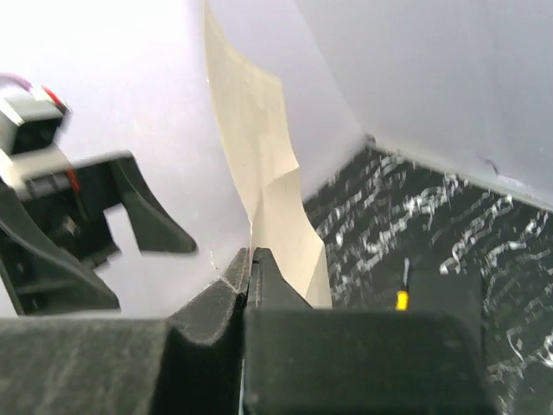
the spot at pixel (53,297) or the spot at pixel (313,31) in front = the spot at pixel (53,297)
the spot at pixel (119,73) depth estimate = 68.3 cm
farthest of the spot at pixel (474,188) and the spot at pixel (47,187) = the spot at pixel (474,188)
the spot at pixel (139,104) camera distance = 71.5 cm
